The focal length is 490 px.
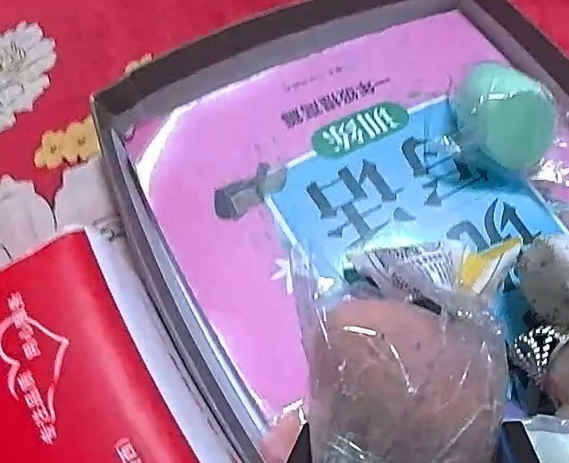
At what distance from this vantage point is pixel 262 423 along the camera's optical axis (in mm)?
177

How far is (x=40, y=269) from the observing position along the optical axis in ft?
0.407

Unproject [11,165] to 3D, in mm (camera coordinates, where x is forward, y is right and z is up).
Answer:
(244, -157, 42)

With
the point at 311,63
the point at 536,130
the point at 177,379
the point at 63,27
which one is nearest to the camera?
the point at 177,379

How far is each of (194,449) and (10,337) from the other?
5.9 centimetres

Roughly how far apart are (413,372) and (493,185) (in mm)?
149

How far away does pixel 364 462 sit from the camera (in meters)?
0.091

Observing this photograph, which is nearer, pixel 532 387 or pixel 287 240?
pixel 532 387

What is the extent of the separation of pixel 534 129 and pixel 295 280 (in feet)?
0.413

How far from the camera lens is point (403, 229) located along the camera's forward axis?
208 millimetres

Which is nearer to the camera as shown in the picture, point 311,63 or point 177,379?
point 177,379

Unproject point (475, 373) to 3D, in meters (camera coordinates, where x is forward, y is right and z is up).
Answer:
(0.100, 0.043, -0.032)

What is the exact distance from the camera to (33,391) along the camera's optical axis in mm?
108

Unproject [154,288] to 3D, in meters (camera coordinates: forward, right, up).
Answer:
(0.175, -0.049, -0.019)

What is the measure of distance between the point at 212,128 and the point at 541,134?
0.155 meters

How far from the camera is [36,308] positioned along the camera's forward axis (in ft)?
0.388

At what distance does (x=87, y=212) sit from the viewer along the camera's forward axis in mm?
224

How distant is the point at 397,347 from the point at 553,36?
260 millimetres

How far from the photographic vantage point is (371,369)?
0.097 meters

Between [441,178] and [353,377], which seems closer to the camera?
[353,377]

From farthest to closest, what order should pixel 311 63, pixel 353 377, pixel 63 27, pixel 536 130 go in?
pixel 63 27 → pixel 311 63 → pixel 536 130 → pixel 353 377

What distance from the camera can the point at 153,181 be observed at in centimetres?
22.4

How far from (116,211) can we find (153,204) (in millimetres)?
21
